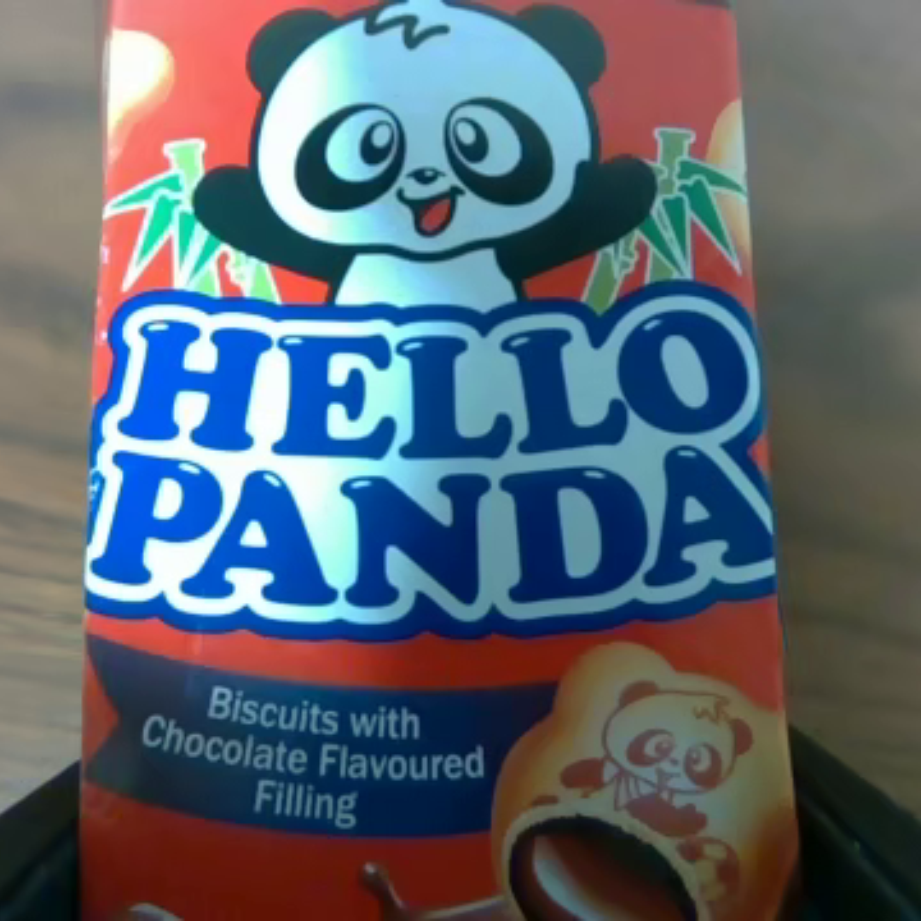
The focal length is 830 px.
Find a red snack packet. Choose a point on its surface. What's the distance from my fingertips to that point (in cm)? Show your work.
Where the fingertips would meet: at (448, 755), depth: about 9.5 cm
Red snack packet: at (436, 704), depth: about 6.4 cm
Ahead = object depth - fingertip depth = 6.4 - 9.5 = -3.1 cm
Right of the fingertips: about -0.1 cm
Down from the fingertips: about -1.5 cm
Total distance = sqrt(ahead^2 + right^2 + down^2) = sqrt((-3.1)^2 + (-0.1)^2 + (-1.5)^2) = 3.4 cm
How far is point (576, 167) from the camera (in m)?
0.073
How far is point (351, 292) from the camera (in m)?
0.070
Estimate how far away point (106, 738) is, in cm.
6.6
